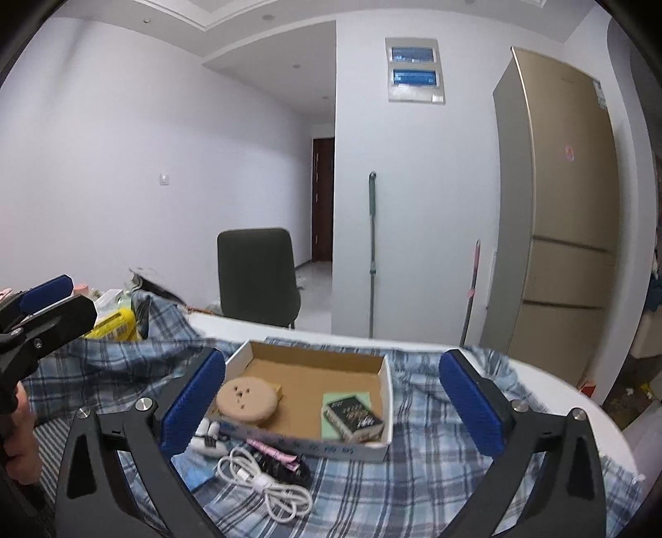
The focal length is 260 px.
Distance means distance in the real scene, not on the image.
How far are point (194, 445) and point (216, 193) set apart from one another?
233.3 cm

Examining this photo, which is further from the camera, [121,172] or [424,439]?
[121,172]

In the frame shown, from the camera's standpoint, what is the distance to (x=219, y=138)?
6.526ft

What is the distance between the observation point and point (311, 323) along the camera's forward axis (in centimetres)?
235.2

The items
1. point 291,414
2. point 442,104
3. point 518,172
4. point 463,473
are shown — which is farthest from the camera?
point 442,104

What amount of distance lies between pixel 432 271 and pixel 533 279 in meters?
0.64

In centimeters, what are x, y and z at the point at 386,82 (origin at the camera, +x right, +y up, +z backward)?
(33.1, 113.0, -113.8)

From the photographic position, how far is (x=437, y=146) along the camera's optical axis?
3.812 feet

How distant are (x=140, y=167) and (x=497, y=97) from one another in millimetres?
2261

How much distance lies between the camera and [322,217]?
13.786 feet

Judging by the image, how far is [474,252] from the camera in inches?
48.68

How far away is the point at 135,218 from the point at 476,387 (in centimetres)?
194.1

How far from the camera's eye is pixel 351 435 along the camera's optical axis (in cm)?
24.3

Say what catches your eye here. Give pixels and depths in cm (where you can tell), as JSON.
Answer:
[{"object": "blue plaid cloth", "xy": [414, 476], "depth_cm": 20.3}, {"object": "open cardboard box", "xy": [385, 373], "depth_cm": 35.8}, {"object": "black card pack", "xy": [353, 417], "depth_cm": 27.0}, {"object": "white cable", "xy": [257, 480]}]

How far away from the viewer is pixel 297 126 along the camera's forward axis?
337.4cm

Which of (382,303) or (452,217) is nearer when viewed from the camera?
(452,217)

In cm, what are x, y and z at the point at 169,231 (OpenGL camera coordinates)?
(-124.4, 34.5, -167.9)

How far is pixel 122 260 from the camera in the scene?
4.241 feet
